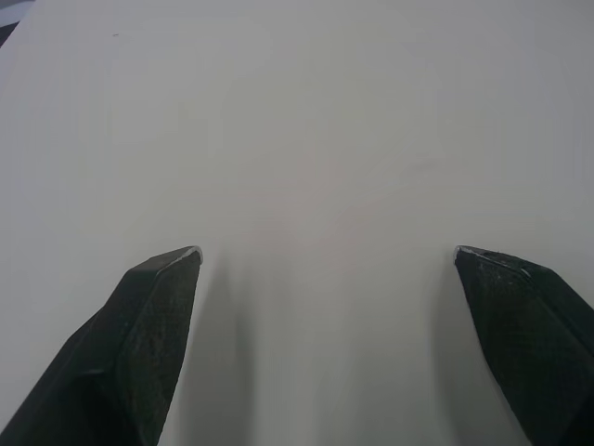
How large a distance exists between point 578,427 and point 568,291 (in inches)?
0.92

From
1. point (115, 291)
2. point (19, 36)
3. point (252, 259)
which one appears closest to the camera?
point (115, 291)

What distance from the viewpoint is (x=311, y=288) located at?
4.18 inches

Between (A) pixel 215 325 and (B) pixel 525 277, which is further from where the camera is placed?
(A) pixel 215 325

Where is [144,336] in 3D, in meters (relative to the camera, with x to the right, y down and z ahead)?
(-0.027, 0.020, 0.064)

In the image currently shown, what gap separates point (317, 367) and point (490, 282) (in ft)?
0.153

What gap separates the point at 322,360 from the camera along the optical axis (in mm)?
96

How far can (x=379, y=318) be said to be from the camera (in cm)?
9.9

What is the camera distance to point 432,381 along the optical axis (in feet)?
0.289

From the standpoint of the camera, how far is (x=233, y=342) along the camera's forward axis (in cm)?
10.2

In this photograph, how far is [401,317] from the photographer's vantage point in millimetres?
98

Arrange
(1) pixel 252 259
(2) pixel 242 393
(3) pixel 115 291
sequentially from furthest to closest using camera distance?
(1) pixel 252 259, (2) pixel 242 393, (3) pixel 115 291

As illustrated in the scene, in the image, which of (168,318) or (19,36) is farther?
(19,36)

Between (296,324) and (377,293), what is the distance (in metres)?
0.024

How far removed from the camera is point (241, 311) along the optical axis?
0.348 feet

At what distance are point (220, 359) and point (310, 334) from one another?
0.083ft

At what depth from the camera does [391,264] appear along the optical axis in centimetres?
10.7

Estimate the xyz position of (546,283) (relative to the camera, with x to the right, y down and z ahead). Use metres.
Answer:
(0.046, 0.011, 0.069)

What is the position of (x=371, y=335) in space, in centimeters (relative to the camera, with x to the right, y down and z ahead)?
(1.9, 3.0, 9.7)

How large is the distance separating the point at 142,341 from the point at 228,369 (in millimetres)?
40

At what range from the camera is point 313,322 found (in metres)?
0.101

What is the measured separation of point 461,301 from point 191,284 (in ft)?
0.230
